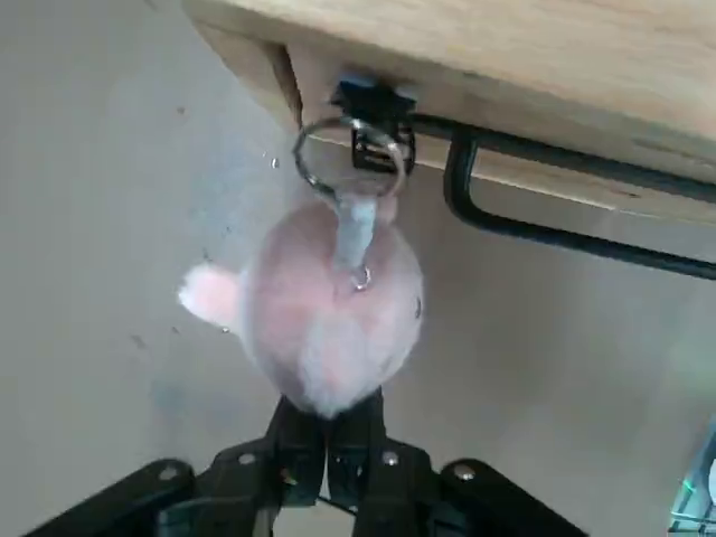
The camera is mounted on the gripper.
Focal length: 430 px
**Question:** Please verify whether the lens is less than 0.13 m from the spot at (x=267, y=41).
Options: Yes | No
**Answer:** Yes

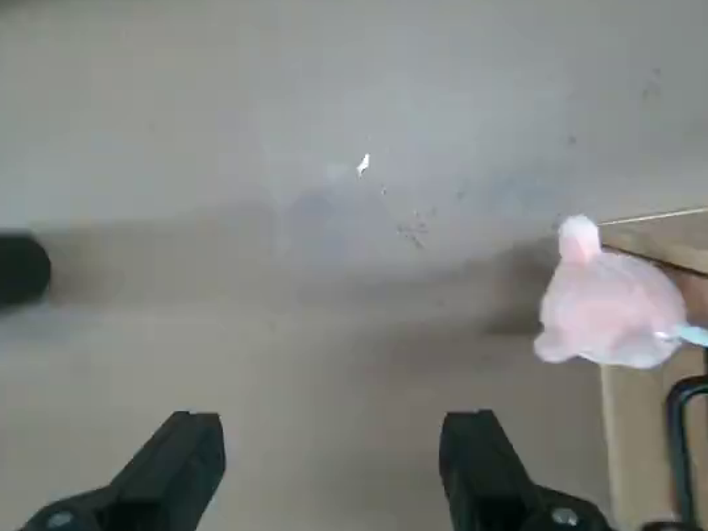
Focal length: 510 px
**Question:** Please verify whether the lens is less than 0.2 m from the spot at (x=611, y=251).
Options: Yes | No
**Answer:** No

